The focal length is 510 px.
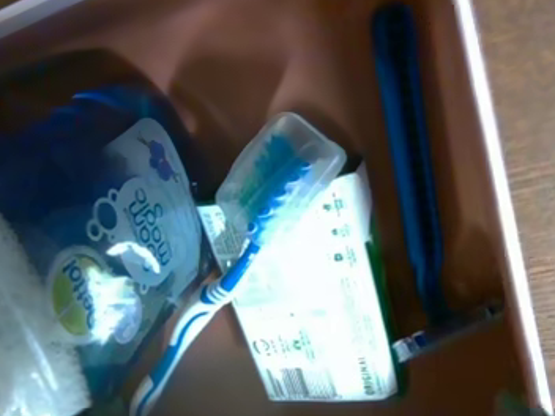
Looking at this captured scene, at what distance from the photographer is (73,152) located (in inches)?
5.48

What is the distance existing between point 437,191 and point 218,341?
0.378 feet

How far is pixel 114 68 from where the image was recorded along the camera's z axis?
0.624 ft

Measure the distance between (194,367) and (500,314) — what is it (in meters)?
0.136

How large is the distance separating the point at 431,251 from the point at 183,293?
89 mm

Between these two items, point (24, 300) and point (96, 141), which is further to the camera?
point (96, 141)

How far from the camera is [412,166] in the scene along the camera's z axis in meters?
0.173

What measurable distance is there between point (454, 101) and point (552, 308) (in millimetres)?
86

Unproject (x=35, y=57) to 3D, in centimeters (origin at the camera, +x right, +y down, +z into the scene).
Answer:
(-8.9, -5.5, 19.5)

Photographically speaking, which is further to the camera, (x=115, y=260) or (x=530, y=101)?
(x=530, y=101)

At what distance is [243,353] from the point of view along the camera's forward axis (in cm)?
22.4

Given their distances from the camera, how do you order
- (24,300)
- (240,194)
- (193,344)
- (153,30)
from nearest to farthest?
(24,300) → (240,194) → (153,30) → (193,344)

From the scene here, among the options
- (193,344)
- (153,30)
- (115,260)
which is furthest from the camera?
(193,344)

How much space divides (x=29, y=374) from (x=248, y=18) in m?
0.123

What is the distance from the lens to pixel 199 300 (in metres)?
0.181

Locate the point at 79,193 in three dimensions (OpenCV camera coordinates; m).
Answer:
(-0.050, -0.004, 0.132)

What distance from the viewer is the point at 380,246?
0.187m

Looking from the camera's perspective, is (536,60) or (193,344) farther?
(193,344)

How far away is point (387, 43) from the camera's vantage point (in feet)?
0.530

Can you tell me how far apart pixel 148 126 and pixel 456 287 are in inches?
4.83

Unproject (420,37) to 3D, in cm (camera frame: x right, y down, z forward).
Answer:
(4.4, -5.3, 16.0)

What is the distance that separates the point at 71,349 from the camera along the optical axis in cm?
11.8

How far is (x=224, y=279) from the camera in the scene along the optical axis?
0.567 ft
